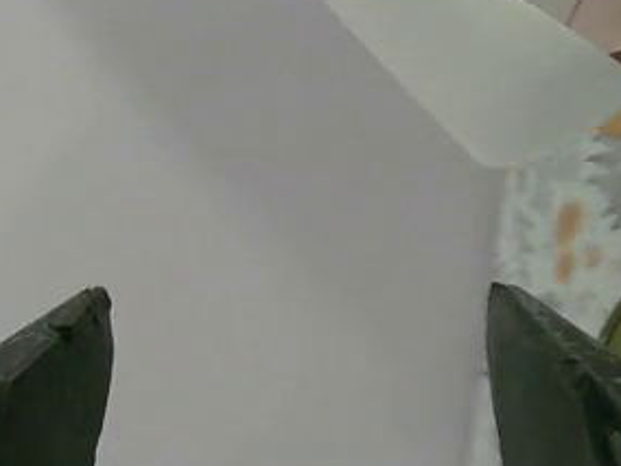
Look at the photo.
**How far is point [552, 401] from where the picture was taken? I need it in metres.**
0.106 m.

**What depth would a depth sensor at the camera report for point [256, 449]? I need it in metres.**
0.747 m.

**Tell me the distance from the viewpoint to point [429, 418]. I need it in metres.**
0.804 m.

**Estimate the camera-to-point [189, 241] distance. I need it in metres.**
0.768 m.

